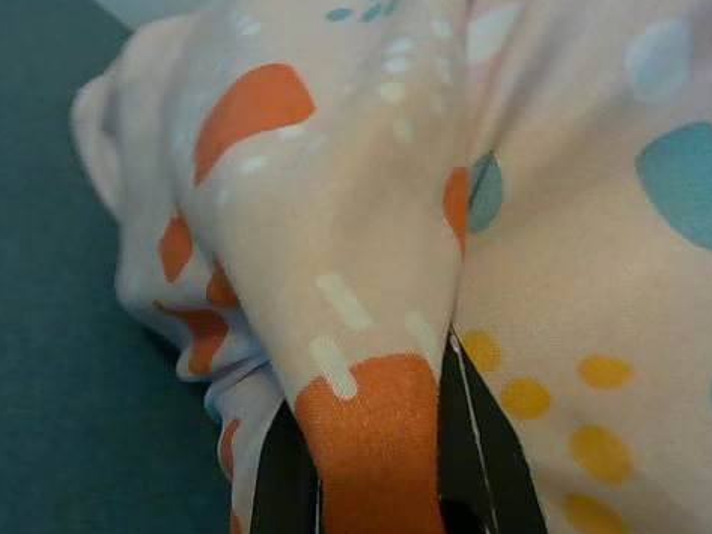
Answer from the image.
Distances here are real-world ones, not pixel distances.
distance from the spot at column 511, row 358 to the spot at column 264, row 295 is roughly 0.044 m
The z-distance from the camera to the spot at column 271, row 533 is 0.066 m.
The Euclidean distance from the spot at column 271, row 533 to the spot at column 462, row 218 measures 0.049 m.
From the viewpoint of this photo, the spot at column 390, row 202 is 0.084 m away.
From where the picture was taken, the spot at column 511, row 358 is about 0.098 m away.
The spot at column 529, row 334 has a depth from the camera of 0.097 m.
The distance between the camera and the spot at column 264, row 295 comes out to 0.075 m.
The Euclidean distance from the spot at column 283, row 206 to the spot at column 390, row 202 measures 0.015 m.
